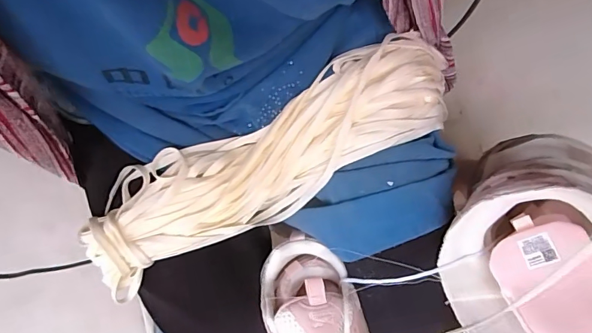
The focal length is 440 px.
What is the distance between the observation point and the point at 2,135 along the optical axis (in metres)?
0.34

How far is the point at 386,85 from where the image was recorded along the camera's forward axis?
1.257 ft

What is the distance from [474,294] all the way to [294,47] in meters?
0.27

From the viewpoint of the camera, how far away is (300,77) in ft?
1.27

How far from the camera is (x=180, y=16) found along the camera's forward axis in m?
0.25

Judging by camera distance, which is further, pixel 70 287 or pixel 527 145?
pixel 70 287

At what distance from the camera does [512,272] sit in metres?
0.38

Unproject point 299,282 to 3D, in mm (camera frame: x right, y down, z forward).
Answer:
(4, 110, 413)

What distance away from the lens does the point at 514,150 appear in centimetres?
51.1

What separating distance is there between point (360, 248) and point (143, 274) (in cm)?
20.3

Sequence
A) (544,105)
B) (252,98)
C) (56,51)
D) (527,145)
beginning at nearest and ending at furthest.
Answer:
(56,51) → (252,98) → (527,145) → (544,105)

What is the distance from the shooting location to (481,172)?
0.53 meters

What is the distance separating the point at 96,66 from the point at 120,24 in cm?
6.5

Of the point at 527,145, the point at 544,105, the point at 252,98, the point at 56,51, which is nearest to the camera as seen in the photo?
the point at 56,51

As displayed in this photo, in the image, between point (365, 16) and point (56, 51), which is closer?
point (56, 51)

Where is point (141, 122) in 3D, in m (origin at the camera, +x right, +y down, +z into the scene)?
(-0.134, -0.038, 0.381)

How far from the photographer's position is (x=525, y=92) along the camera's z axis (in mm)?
840

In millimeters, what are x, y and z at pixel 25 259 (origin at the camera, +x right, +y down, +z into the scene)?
(-495, 171, 810)

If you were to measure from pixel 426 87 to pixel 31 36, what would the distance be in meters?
0.31

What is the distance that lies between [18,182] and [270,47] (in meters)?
0.73

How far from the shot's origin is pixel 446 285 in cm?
38.2

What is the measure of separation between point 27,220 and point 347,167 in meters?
0.71
